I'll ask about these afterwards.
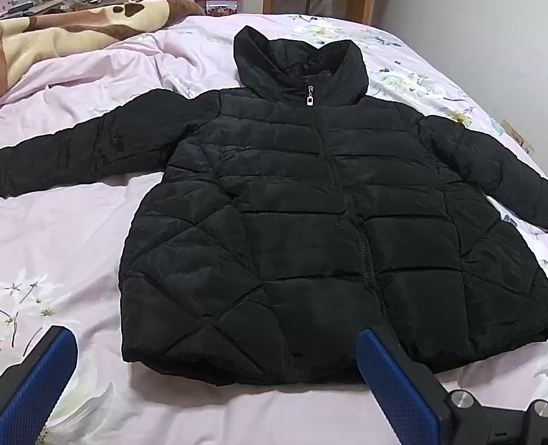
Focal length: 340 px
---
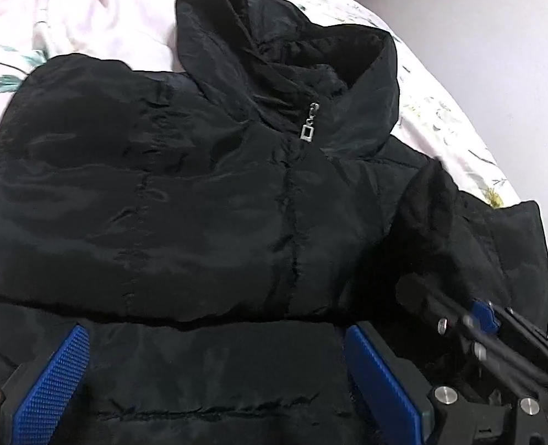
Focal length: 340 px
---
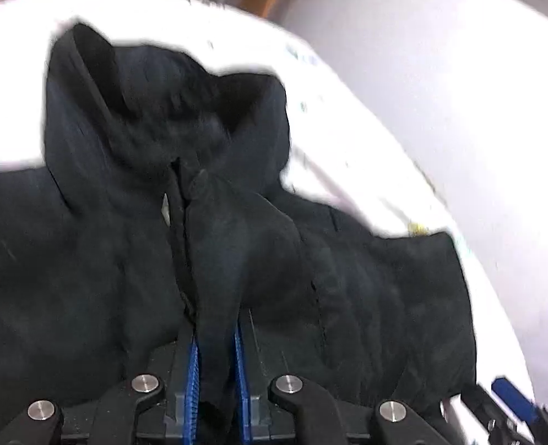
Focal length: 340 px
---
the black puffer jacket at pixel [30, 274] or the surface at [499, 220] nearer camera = the black puffer jacket at pixel [30, 274]
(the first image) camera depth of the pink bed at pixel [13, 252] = 339 mm
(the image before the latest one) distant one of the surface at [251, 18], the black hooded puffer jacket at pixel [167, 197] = the surface at [251, 18]
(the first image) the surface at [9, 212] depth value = 390 mm
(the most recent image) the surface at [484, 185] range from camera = 1087 mm
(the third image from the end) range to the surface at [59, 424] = 206 mm
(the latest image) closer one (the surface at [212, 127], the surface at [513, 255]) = the surface at [212, 127]
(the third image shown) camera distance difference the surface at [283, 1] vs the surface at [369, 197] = 1869 mm
